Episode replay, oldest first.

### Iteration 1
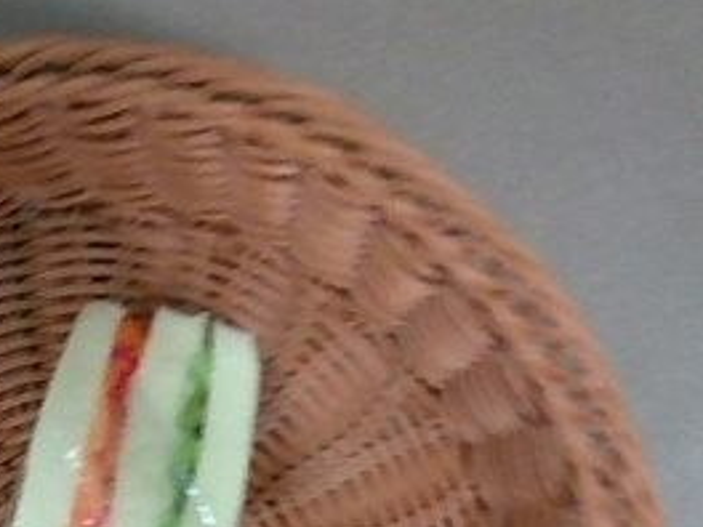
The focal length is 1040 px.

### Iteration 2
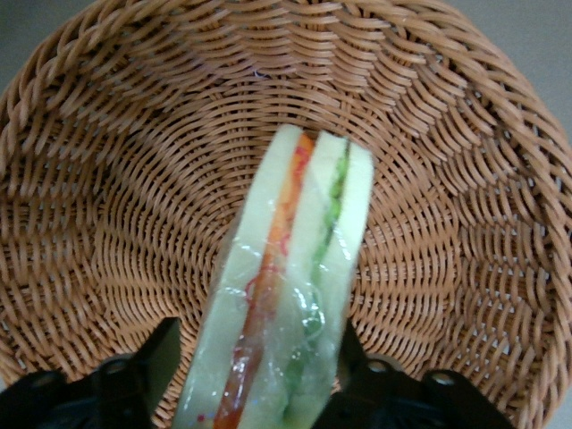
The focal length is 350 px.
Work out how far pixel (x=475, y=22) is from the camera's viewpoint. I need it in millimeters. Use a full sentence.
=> The estimated depth of pixel (x=475, y=22) from the camera is 180 mm.
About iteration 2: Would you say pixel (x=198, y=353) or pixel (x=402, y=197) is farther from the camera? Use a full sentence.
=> Between pixel (x=198, y=353) and pixel (x=402, y=197), the one lying at greater depth is pixel (x=402, y=197).
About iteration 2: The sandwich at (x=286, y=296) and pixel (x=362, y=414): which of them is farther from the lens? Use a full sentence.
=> Checking the sandwich at (x=286, y=296) against pixel (x=362, y=414), the farther from the camera turns out to be the sandwich at (x=286, y=296).
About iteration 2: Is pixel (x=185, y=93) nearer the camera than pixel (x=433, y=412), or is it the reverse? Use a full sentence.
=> Checking pixel (x=185, y=93) against pixel (x=433, y=412), the one with less depth is pixel (x=433, y=412).
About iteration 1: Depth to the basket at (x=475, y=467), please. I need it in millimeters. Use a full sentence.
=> The camera sees the basket at (x=475, y=467) at a depth of 277 mm.
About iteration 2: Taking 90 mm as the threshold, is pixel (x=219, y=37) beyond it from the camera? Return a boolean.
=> true
